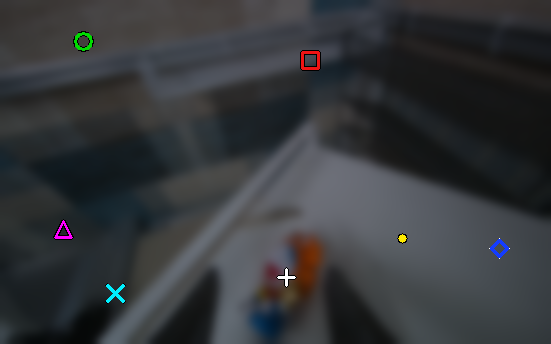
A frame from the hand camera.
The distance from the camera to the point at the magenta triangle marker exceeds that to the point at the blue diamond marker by 0.431 meters.
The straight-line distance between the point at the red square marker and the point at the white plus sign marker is 0.397 meters.
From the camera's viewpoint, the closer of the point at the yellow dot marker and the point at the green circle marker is the point at the yellow dot marker.
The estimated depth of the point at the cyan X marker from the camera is 0.452 meters.
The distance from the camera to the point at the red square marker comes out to 0.390 meters.
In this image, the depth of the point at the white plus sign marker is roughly 0.093 meters.
